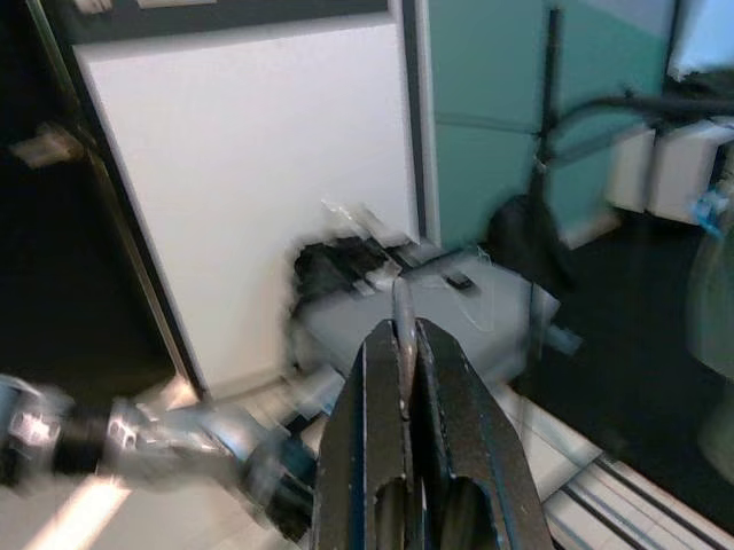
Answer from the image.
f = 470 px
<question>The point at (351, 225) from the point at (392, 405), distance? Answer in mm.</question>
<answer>1214 mm</answer>
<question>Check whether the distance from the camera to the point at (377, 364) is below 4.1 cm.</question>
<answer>no</answer>
